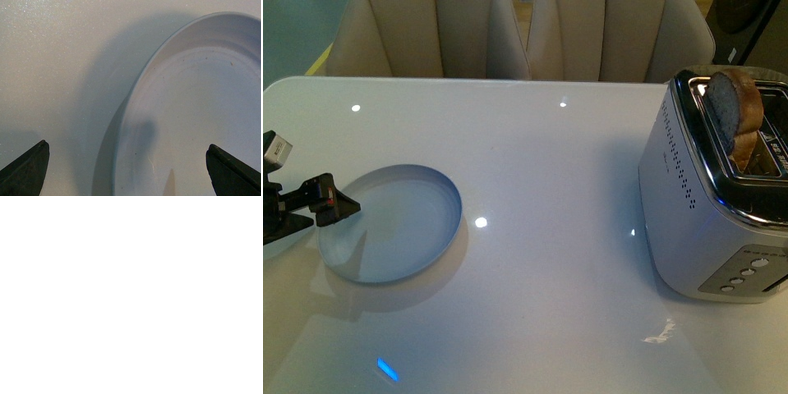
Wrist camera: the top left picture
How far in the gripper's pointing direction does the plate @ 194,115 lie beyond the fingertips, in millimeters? Looks like 40 millimeters.
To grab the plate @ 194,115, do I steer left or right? For the plate @ 194,115, it's right.
